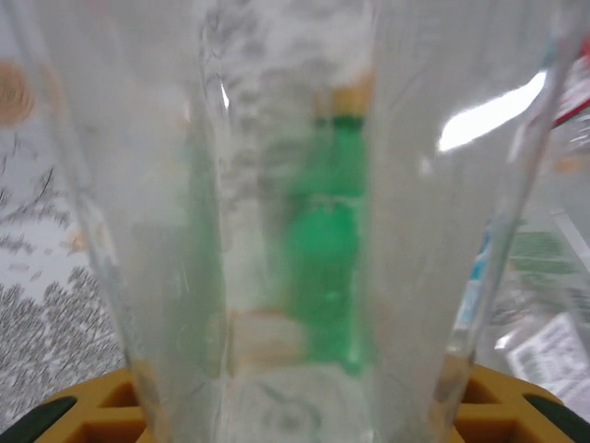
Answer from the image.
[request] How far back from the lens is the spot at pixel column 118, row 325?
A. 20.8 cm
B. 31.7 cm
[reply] A.
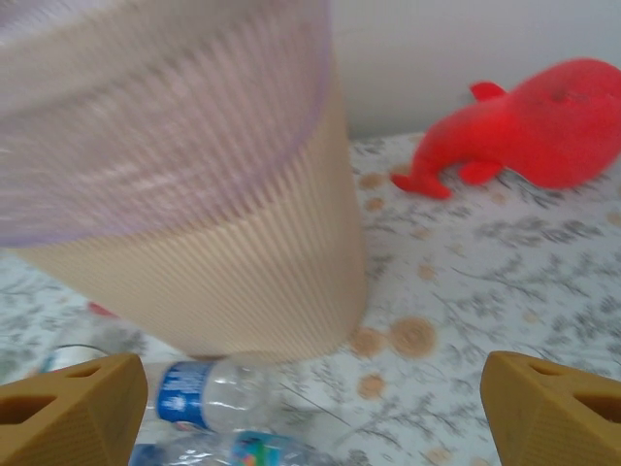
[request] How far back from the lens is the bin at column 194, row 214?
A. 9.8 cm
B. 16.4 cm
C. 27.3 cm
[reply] B.
